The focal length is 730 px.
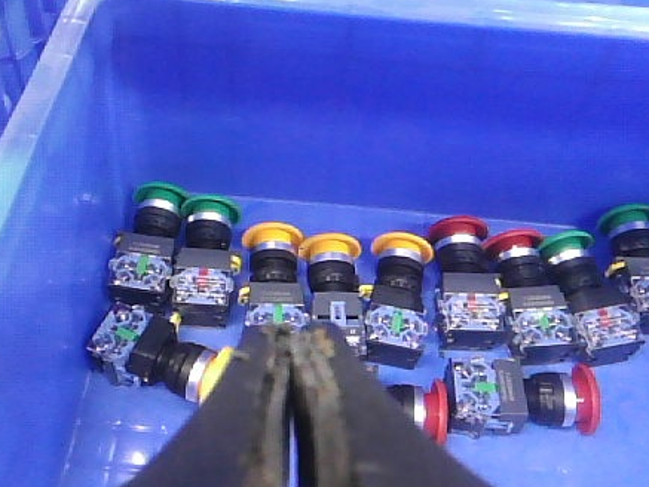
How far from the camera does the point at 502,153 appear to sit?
1.484ft

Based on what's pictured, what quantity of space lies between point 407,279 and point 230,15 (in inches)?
7.18

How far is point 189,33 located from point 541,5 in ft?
0.622

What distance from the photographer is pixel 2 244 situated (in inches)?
10.80

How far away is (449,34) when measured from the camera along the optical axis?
15.08 inches

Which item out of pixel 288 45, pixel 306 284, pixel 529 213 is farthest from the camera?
pixel 529 213

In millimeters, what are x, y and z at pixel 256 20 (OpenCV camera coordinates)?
(-36, -118, 377)

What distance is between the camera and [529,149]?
44.9 cm

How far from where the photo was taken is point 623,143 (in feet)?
1.459

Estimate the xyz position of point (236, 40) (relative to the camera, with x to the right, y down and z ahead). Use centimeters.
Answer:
(-4.7, -11.0, 38.8)

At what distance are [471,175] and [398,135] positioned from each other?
60 millimetres

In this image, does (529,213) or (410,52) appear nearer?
(410,52)

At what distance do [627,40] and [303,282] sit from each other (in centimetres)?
22.2

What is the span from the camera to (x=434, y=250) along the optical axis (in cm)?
46.4

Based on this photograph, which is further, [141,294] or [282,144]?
[282,144]

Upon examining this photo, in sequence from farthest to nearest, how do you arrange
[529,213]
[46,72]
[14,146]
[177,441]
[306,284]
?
[529,213] > [306,284] > [46,72] > [14,146] > [177,441]

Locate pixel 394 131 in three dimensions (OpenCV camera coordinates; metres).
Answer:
(0.042, -0.067, 0.437)

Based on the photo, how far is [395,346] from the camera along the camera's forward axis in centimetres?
41.3

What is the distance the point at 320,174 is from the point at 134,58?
0.139 m

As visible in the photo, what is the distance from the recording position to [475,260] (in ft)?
1.474

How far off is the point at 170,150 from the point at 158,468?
395mm

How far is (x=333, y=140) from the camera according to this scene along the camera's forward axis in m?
0.444

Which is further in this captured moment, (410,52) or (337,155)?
(337,155)
